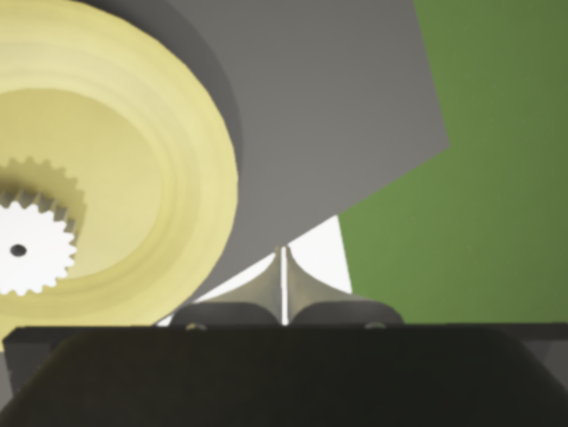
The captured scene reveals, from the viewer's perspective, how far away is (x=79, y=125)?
0.712 feet

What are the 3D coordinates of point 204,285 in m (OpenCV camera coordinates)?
(-0.055, 0.050, 0.292)

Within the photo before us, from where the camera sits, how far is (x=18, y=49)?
0.615ft

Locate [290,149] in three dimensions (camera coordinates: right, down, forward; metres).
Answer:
(0.004, -0.041, 0.269)

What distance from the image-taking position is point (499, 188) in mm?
1501

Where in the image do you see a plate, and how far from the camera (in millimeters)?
(67, 142), 218 millimeters

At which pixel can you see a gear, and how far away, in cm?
[18, 226], 21.0 cm

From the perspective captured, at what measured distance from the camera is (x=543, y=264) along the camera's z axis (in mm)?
1772

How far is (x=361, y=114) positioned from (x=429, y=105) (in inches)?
2.06

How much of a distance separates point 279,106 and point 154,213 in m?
0.101

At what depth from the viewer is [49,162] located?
22.0cm

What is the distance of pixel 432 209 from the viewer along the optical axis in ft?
4.720

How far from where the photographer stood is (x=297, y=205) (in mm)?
289

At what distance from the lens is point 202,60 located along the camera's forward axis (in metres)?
0.227
